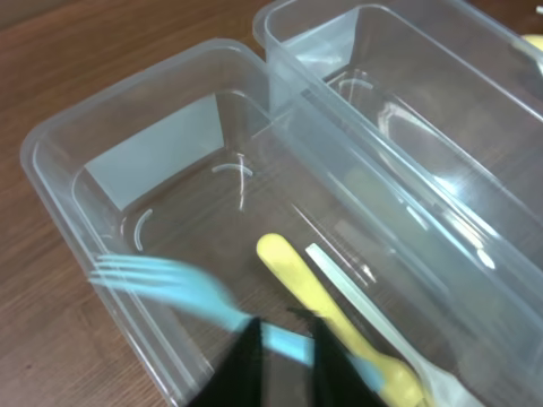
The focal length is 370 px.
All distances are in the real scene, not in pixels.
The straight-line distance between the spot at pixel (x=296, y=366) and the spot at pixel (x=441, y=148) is 21.0 centimeters.
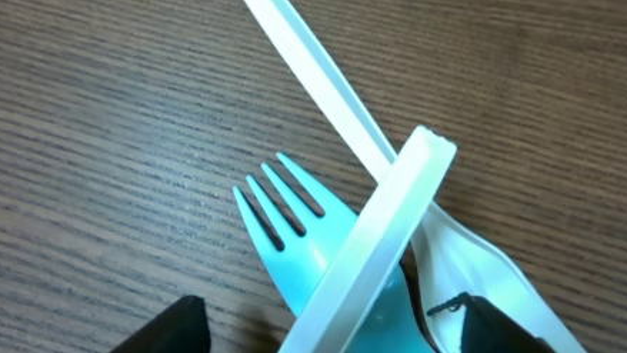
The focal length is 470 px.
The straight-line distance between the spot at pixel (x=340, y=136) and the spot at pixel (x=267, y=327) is 5.2 centimeters.
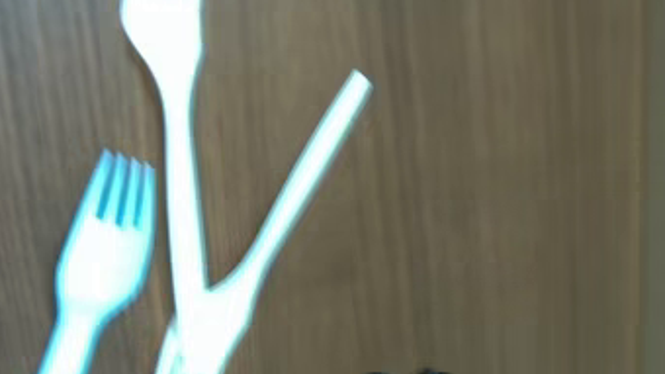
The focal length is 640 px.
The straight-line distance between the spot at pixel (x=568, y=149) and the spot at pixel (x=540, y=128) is 3.4 centimeters.
